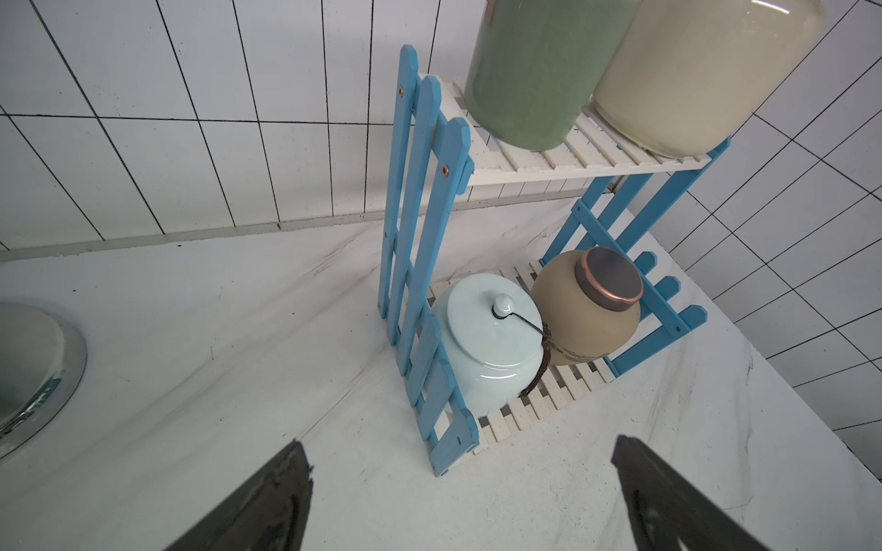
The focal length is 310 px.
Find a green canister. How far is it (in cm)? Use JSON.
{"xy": [546, 44], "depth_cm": 15.7}
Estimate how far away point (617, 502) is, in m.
0.36
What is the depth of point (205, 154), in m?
0.36
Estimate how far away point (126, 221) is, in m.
0.37
